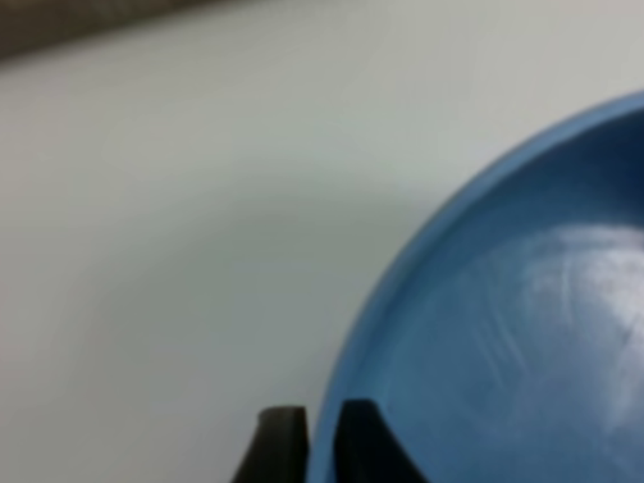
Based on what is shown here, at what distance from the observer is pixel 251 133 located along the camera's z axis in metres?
0.207

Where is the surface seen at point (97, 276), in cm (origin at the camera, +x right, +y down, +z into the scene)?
(-6.0, 0.9, 20.9)

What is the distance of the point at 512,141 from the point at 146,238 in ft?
0.324

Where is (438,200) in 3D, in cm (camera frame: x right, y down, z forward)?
(3.0, -1.0, 19.9)

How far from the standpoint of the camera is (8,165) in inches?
8.48

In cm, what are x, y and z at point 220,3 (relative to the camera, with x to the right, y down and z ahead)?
(-2.7, -6.4, 21.1)

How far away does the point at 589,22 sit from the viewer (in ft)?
0.648

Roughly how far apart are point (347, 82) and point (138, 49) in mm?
59

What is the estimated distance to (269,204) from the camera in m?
0.204

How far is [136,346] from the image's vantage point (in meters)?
0.206

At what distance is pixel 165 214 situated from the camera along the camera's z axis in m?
0.208

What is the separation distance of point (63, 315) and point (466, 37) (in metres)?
0.129

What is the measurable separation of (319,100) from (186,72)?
0.038 m

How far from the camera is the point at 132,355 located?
20.5 cm

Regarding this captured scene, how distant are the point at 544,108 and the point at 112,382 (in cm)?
13.2

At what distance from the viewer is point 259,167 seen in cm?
20.6

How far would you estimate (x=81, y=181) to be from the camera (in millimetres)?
212

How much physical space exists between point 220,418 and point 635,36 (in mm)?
142
